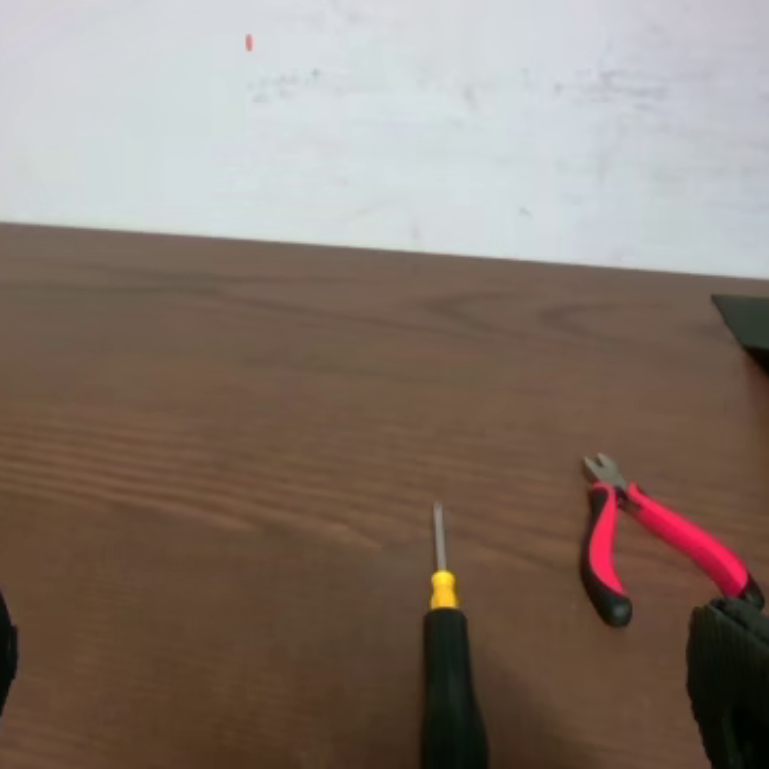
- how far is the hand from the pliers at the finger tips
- Distance is 29.1 cm.
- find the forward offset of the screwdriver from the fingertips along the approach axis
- About 9.5 cm along the axis.
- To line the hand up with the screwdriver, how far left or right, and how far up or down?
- Approximately 3.7 cm right and 14.4 cm down.
